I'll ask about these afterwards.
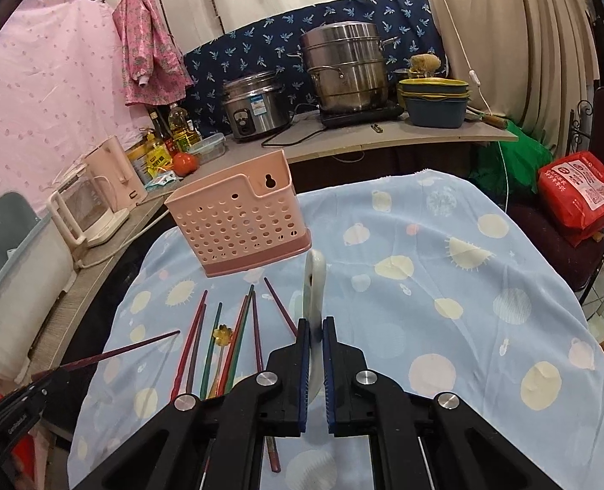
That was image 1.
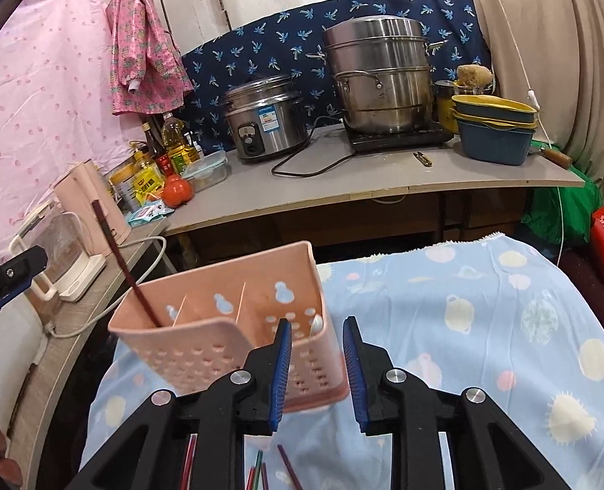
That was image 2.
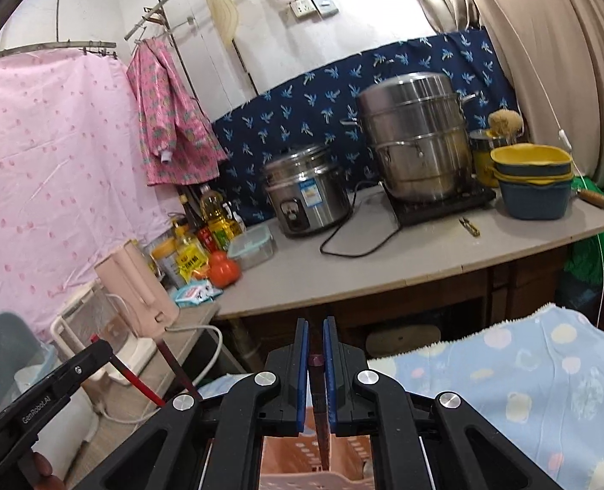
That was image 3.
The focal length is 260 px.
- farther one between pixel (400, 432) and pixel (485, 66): pixel (485, 66)
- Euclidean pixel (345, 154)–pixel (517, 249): 28.5 inches
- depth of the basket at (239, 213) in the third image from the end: 14.2 inches
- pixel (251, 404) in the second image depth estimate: 2.7 inches
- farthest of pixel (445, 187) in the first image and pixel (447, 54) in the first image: pixel (447, 54) in the first image
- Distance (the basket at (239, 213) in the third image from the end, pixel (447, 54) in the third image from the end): 42.7 inches
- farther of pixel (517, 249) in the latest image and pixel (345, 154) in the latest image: pixel (345, 154) in the latest image
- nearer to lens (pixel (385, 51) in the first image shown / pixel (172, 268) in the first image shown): pixel (172, 268) in the first image shown
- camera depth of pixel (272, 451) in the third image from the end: 7.2 inches
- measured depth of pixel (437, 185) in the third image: 22.9 inches
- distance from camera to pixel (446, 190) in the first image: 15.2 inches
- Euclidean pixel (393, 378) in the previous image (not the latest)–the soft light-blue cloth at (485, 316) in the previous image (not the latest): 8.8 inches
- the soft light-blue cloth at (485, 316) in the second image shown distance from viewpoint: 8.7 inches
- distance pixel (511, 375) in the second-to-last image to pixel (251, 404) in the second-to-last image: 9.4 inches
